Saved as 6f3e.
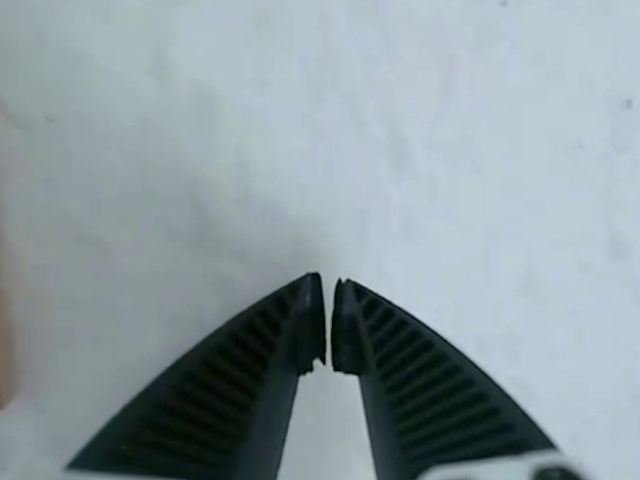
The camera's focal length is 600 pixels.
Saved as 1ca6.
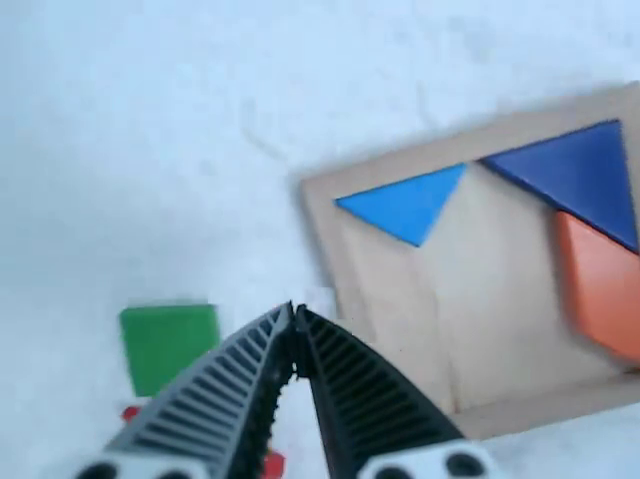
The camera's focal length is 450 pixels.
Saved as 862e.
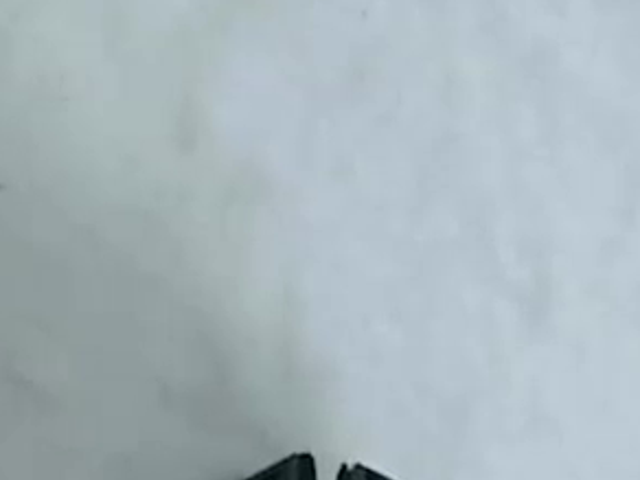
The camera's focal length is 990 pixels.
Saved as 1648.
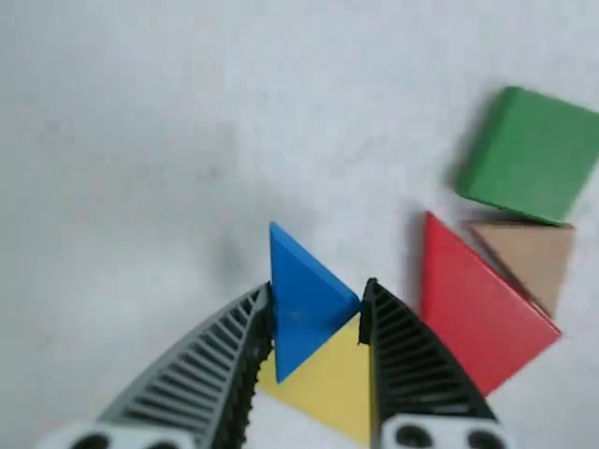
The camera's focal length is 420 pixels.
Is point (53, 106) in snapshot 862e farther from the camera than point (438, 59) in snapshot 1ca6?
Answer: no
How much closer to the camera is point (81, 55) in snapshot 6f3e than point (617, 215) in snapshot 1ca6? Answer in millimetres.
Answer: 41 mm
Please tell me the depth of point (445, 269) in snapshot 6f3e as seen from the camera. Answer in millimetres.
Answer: 127 mm
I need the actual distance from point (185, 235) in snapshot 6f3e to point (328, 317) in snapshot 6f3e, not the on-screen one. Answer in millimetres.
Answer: 34 mm
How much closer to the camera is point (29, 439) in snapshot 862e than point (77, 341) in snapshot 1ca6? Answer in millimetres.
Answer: 57 mm
